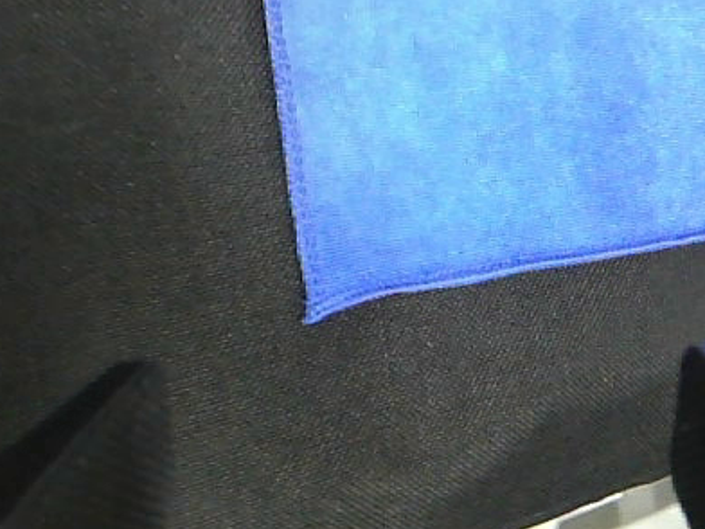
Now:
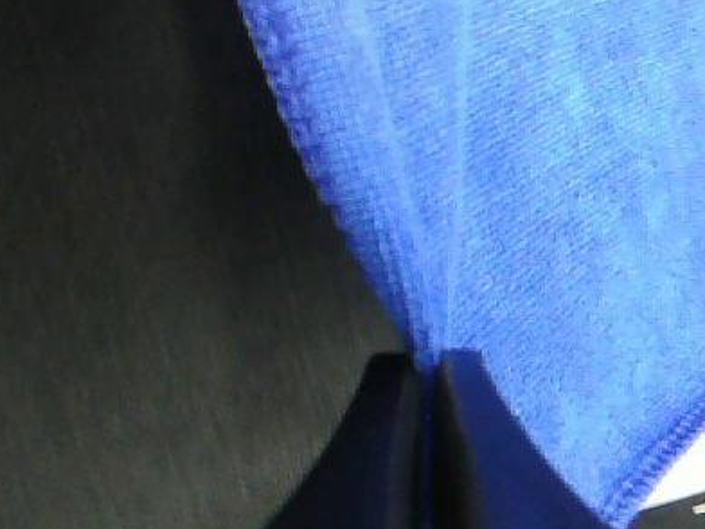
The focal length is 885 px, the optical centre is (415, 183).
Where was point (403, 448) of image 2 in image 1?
on the gripper
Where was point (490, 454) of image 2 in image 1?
on the gripper
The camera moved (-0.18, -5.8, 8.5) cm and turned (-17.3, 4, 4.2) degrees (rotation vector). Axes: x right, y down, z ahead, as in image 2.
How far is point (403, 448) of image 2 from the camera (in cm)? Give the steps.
Same point in image 1: it moves with the camera, so can't triangulate
Depth ≈ 9.2 cm
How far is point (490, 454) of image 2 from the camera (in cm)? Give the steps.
Same point in image 1: it moves with the camera, so can't triangulate
Depth ≈ 8.9 cm
